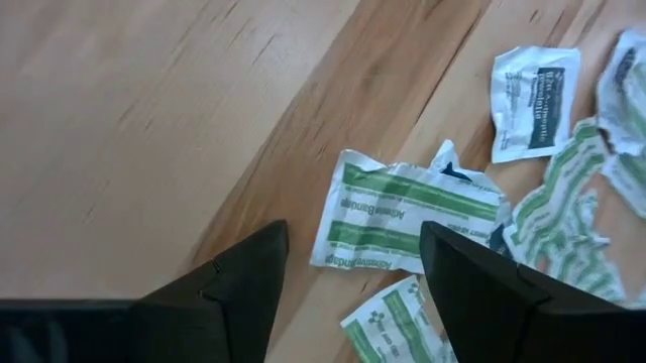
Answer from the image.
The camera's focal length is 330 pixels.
Does the spot at pixel <381, 173> fall at a range of less than 200 mm from the camera? Write 1 for yes and 0 for no.
1
What's the length of the vector from the spot at pixel <176, 65> to the spot at pixel <381, 173>?
About 65 mm.
Which of the spot at pixel <250, 173> and the spot at pixel <491, 116> is at the greater distance from the camera?
The spot at pixel <491, 116>.
How far from the spot at pixel <238, 113> is the spot at pixel <491, 116>?
About 95 mm.
